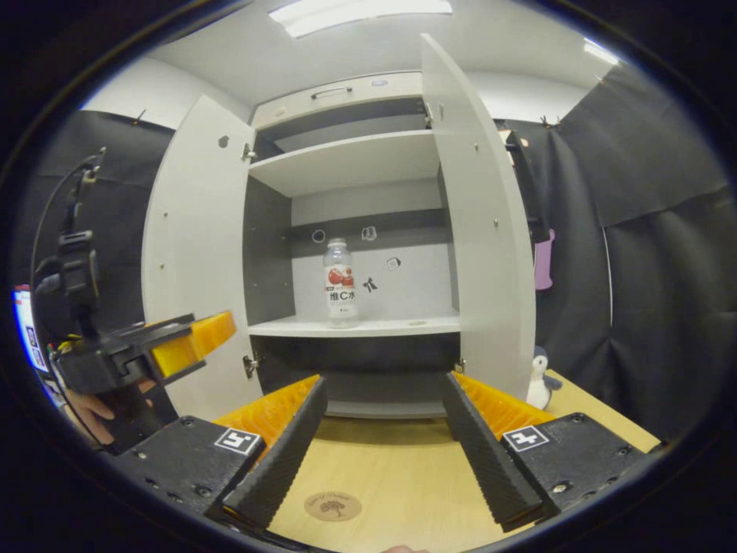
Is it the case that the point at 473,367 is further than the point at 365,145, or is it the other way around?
the point at 365,145

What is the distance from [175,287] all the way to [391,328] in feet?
1.325

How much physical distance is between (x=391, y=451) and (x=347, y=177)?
811mm

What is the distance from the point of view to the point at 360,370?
0.749 m

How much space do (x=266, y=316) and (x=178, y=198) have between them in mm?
427

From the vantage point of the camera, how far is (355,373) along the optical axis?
0.725 metres

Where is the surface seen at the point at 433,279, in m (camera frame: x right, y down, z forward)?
(0.192, 0.011, 0.711)

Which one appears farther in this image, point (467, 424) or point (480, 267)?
point (480, 267)

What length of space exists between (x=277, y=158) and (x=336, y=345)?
2.194 feet

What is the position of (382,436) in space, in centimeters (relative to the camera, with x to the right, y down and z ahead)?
(3.0, 43.5, 47.4)

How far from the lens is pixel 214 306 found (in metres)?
0.435

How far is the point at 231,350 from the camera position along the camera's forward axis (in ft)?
1.532

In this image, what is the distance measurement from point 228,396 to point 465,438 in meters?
0.529

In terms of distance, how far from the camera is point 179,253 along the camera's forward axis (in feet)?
1.127

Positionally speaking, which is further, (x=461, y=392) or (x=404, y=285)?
(x=404, y=285)

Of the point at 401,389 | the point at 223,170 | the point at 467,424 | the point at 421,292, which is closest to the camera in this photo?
the point at 467,424

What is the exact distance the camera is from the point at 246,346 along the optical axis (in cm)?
52.6

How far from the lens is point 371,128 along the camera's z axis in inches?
23.77

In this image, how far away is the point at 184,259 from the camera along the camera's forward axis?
35.7 cm

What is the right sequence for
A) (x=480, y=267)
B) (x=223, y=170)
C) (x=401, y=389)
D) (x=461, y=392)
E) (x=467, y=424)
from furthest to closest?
(x=401, y=389) > (x=223, y=170) > (x=480, y=267) > (x=461, y=392) > (x=467, y=424)

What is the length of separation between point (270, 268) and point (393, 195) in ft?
1.469

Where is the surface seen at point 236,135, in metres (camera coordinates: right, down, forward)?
(-0.338, -0.404, 0.456)

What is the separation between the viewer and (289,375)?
69.8 cm
